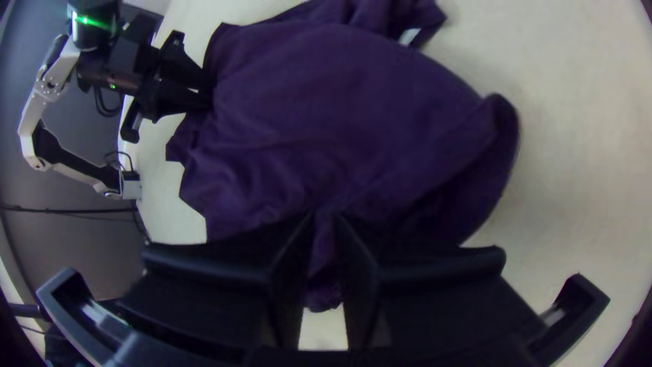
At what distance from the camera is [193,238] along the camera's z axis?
0.305m

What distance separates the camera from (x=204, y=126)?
0.830ft

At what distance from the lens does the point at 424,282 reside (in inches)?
1.47

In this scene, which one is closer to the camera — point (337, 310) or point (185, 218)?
point (337, 310)

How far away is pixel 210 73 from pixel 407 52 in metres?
0.235

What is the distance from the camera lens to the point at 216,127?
9.56 inches

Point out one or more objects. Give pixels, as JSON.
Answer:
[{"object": "shirt", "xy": [326, 115]}]

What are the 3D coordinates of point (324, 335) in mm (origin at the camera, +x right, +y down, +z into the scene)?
(-2, 175, 178)

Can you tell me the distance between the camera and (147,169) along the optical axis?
447 mm

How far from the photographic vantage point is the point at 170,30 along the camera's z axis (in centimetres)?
46.8

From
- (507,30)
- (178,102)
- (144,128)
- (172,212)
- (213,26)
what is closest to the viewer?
(507,30)

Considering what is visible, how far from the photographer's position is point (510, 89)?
0.116 metres

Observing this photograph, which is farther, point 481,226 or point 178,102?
point 178,102

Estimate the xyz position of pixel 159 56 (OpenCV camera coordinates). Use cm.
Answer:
(-20.6, -12.2, 21.5)

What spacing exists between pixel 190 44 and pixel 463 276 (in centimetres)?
49.6

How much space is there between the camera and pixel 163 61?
219mm

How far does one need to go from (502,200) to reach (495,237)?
2.5cm
